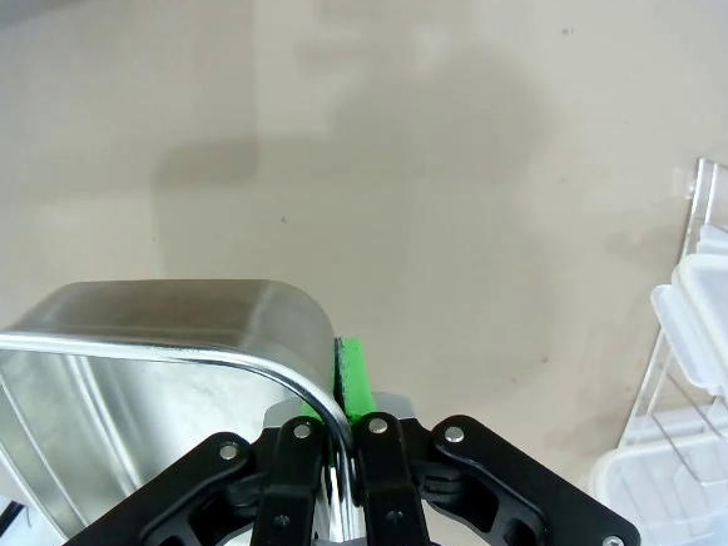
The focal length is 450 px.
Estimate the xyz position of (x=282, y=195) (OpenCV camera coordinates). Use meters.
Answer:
(-0.045, -0.043, 0.247)

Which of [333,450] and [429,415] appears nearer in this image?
[333,450]

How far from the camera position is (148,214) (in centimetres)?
25.6

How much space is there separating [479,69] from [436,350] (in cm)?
16.5

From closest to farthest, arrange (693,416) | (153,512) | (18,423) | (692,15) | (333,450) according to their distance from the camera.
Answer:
(153,512), (333,450), (18,423), (692,15), (693,416)

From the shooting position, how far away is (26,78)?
0.748 feet

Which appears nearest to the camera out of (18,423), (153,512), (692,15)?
(153,512)

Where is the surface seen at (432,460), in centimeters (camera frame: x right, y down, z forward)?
(1.6, 4.4, 10.0)

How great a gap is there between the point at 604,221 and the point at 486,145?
8.5cm

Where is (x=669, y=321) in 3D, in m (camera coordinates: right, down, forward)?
(0.145, 0.023, 0.181)

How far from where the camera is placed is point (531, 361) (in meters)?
0.275

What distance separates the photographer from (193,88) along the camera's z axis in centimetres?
22.8

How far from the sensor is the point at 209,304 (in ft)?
0.417

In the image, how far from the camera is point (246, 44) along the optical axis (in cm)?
21.8

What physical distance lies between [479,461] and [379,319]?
17.8 cm

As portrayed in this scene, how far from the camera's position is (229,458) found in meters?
0.096

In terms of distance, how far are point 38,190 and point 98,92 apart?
8.6 cm

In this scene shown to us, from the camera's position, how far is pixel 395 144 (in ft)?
0.768

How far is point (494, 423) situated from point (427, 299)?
0.106 metres

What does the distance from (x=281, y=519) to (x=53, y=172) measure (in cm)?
28.2

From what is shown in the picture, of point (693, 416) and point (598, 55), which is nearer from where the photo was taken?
point (598, 55)

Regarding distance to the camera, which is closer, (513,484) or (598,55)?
(513,484)

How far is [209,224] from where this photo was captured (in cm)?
25.6
